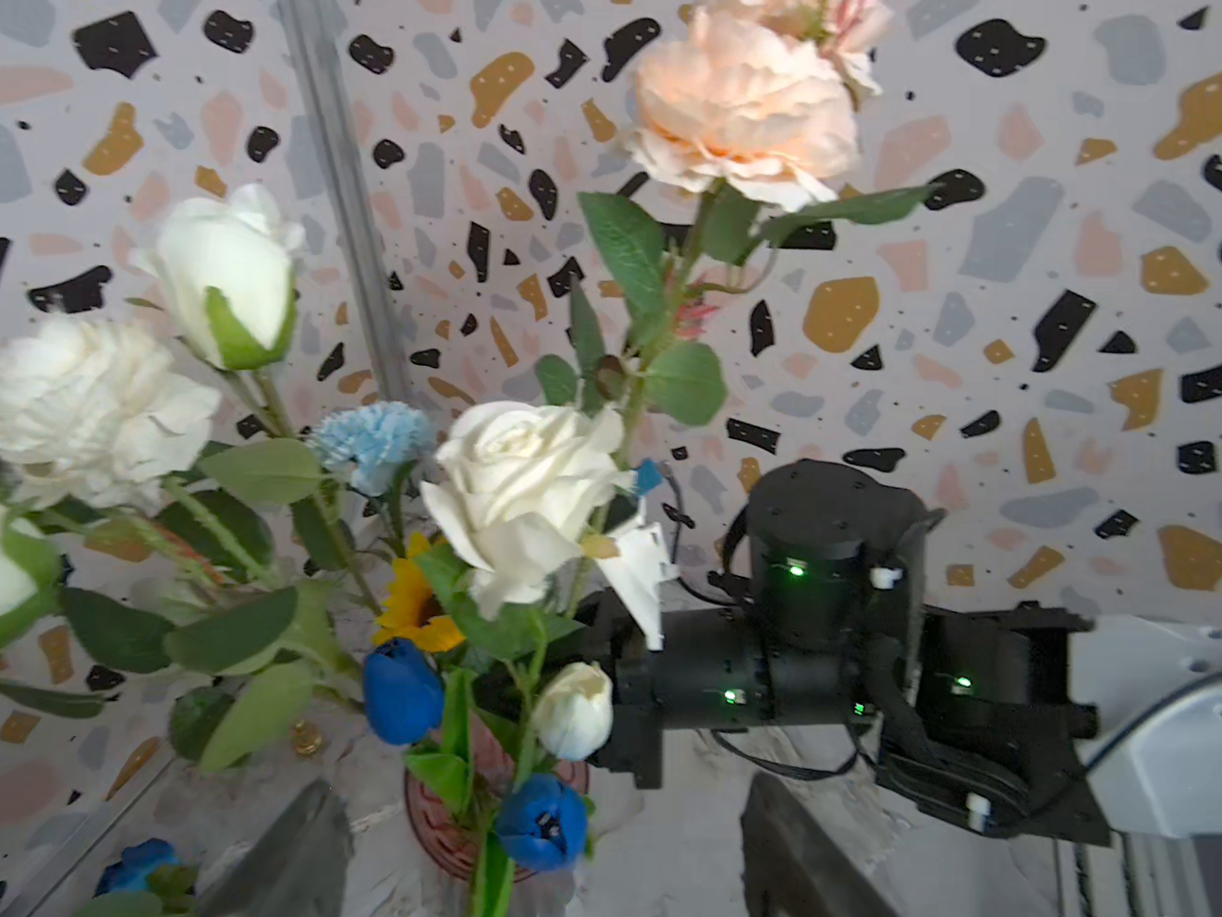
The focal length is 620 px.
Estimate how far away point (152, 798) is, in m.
0.557
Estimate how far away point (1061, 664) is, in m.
0.249
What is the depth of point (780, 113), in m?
0.170
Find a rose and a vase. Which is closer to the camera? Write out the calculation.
Rose: at (527, 461), depth ≈ 21.6 cm
Vase: at (545, 911), depth ≈ 44.0 cm
Compare the depths: 21.6 < 44.0
Answer: rose
